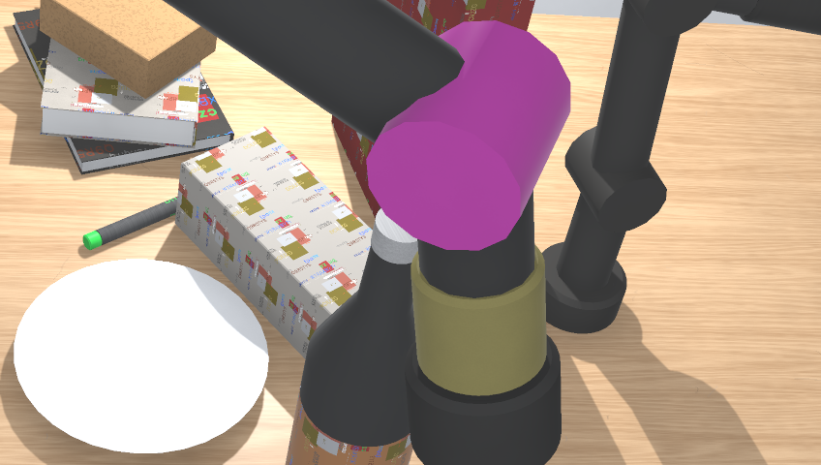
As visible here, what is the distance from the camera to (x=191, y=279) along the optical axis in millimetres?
1299

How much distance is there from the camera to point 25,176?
136.4 cm

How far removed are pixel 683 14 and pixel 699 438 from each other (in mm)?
335

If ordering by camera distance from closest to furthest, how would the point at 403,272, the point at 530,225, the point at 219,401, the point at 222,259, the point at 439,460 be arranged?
the point at 530,225
the point at 439,460
the point at 403,272
the point at 219,401
the point at 222,259

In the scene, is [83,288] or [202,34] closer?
[83,288]

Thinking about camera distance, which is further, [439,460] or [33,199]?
[33,199]

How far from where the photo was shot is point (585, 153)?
1.263 metres

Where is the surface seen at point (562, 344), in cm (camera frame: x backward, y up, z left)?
(-133.5, -8.4, -11.5)

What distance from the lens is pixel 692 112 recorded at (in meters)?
1.551

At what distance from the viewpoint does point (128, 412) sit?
1219mm

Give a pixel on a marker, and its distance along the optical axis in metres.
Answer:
(130, 224), 1.332 metres

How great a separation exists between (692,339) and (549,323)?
11.4cm

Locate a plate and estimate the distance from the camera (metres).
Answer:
(140, 356), 1.255 metres

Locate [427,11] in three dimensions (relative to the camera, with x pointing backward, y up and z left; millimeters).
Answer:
(-1233, 154, -12)

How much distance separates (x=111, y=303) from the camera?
1.281 meters

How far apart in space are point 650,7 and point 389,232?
26.0 cm

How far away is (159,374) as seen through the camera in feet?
4.090

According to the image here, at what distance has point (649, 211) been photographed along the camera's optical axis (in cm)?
126.7

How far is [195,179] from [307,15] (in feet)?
1.914
